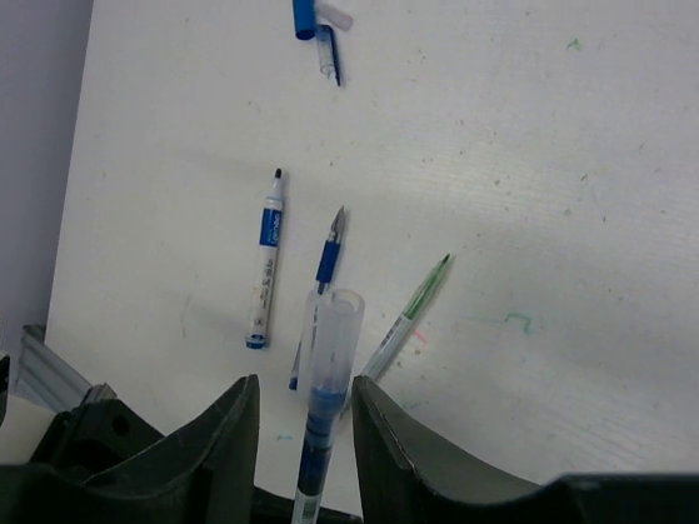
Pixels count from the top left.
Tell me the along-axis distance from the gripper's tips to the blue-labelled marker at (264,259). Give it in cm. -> 18.5 centimeters in the pointing direction.
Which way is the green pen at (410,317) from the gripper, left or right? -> Right, no doubt.
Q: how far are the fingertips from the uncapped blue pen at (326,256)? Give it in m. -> About 0.200 meters straight-line.
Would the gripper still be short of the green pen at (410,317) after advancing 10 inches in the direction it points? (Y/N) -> N
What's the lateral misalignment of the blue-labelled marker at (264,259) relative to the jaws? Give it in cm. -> Roughly 3.3 centimeters left.
